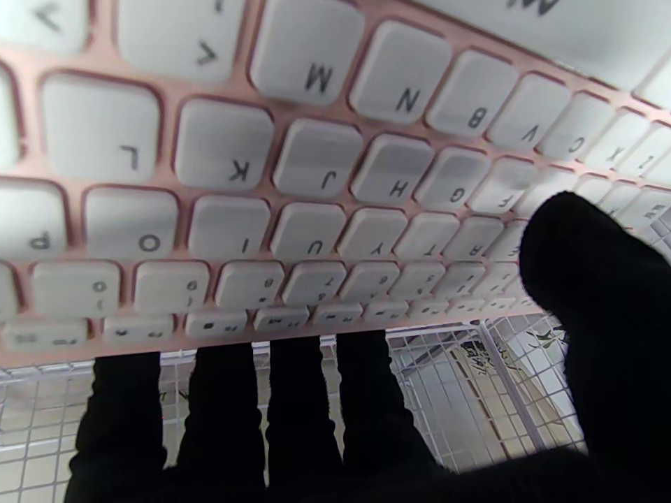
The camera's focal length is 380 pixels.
Depth reading at the keyboard located at (x=309, y=161)? Round it. Answer in a sentence. -> It's 0.07 m away.
From the camera's viewpoint, is the spot at (x=159, y=258) closer in than the spot at (x=494, y=437)? (Y/N) -> Y
What distance separates the spot at (x=62, y=218) from the camera? Round it. Answer in a sentence. -> The camera is 0.06 m from the spot at (x=62, y=218).
Depth estimate for the spot at (x=301, y=182), please. Round it. Tell me briefly. -> Approximately 0.07 m.
How far does the camera sit from the spot at (x=36, y=297)? Round it. Tell me briefly. -> 0.07 m, roughly.
Let me know the depth of the spot at (x=340, y=48). Round it. Tell me briefly. -> Roughly 0.06 m from the viewpoint.
